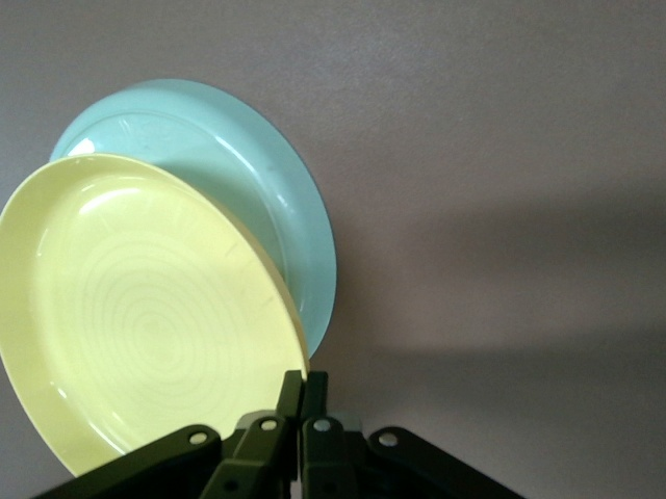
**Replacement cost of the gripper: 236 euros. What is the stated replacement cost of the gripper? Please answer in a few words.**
236 euros.

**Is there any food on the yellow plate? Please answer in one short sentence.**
No, the yellow plate is empty.

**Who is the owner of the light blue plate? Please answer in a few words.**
Cannot be determined from the photo.

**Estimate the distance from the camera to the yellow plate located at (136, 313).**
19.8 centimetres

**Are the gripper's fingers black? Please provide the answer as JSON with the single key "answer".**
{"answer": "yes"}

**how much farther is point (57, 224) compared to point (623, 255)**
4.9 centimetres

